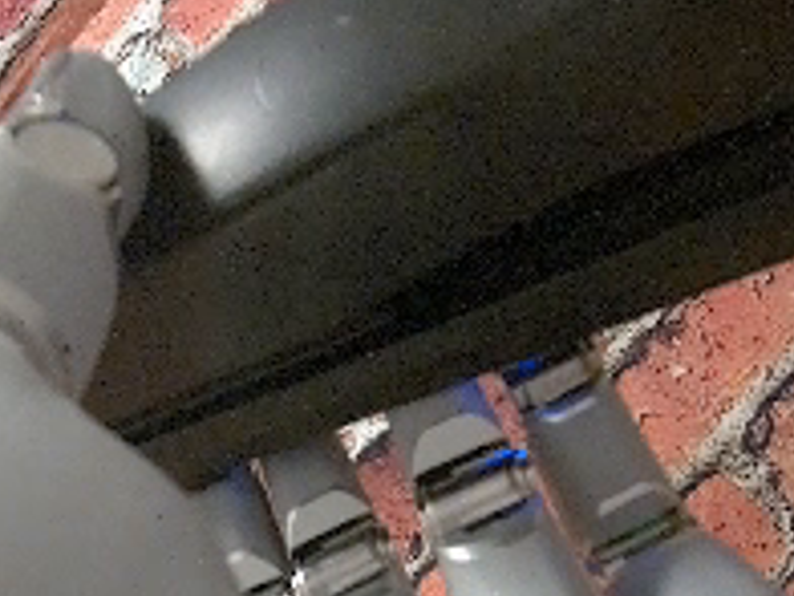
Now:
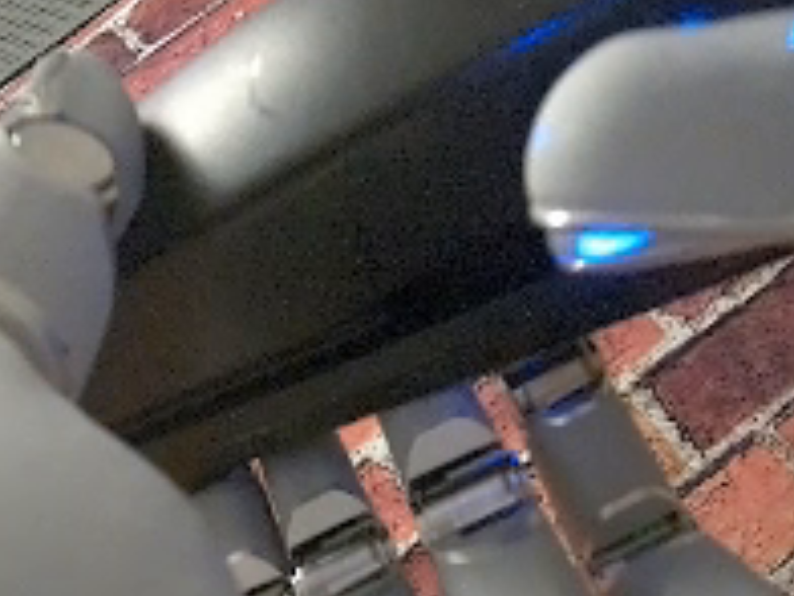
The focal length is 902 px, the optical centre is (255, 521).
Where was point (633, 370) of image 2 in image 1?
hidden
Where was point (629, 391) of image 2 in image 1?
hidden
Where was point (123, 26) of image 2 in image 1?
out of view
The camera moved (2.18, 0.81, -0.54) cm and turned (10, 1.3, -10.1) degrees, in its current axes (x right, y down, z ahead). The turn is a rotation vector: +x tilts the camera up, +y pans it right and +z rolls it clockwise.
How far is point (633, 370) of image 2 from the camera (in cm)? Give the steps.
Match in image 1: hidden, so can't triangulate
Estimated depth ~ 55.6 cm
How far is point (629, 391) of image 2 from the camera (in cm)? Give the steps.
Match in image 1: hidden, so can't triangulate
Estimated depth ~ 55.1 cm
